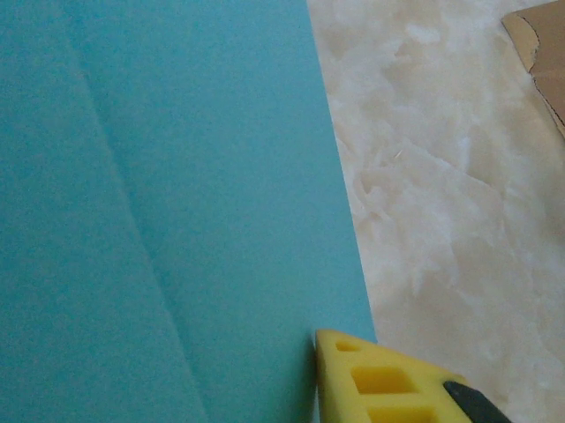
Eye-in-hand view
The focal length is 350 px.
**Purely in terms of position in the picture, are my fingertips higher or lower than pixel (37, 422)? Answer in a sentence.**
The fingertips are higher in the picture.

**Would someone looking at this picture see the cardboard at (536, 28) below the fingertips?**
No.

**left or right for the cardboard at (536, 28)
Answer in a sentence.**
I'd say right.

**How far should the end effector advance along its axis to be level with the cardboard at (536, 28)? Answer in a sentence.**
It's 0.222 m.

